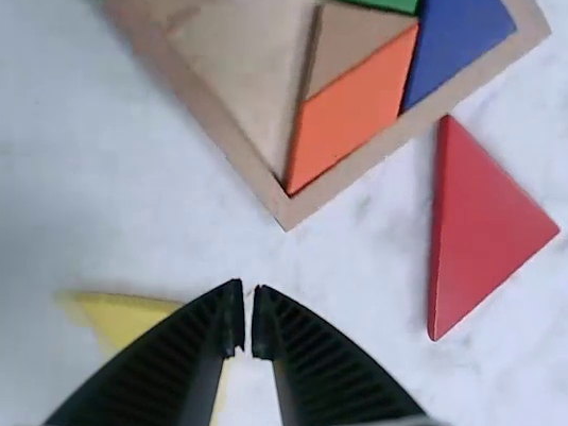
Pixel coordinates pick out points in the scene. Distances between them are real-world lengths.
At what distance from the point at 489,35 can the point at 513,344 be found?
13.3 cm

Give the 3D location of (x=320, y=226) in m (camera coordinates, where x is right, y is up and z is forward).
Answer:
(0.015, -0.006, 0.198)

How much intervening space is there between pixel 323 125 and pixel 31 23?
0.111 metres

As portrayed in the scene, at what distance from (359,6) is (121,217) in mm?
120

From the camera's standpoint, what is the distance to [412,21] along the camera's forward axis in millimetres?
170

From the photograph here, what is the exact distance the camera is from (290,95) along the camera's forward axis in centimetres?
18.2

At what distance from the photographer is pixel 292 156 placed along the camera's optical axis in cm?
18.3

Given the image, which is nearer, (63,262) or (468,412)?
(63,262)

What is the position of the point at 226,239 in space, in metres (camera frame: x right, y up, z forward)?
(-0.024, -0.011, 0.197)

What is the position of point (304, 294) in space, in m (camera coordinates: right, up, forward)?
(0.009, -0.035, 0.205)

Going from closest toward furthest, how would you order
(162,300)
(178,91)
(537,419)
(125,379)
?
(125,379), (178,91), (162,300), (537,419)

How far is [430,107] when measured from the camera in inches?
7.05

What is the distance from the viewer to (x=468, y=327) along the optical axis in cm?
21.3

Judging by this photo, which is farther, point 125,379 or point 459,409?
point 459,409

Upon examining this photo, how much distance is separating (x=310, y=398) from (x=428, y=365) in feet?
0.481

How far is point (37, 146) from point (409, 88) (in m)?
0.141

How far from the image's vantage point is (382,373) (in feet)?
0.310

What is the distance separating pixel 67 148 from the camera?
18.5 cm

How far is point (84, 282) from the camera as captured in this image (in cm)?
19.8

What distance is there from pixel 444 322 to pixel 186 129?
13.3 cm

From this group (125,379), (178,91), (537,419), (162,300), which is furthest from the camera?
(537,419)

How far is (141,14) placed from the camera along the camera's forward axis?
0.172m
